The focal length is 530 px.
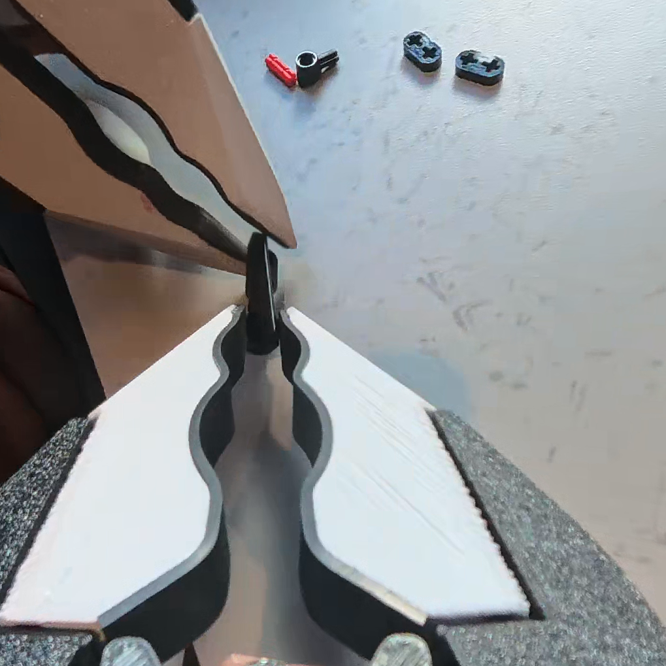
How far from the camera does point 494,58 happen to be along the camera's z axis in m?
0.176

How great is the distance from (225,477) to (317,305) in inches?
2.34

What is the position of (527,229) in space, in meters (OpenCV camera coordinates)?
(0.053, -0.029, 0.161)

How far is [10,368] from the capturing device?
228 mm

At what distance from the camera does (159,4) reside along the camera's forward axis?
11.8 centimetres

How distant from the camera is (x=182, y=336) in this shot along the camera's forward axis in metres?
0.171

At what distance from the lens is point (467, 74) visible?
179 mm

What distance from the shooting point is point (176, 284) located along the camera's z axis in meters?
0.178

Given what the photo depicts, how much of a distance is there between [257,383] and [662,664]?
0.385ft

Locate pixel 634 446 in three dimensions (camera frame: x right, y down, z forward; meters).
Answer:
(0.071, 0.028, 0.137)

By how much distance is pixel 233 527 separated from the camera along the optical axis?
14.7 centimetres

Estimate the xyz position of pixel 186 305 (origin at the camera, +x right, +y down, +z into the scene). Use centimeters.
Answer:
(-5.1, -0.9, 17.4)

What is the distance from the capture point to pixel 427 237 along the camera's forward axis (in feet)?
0.544

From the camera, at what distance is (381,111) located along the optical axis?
18.4 cm
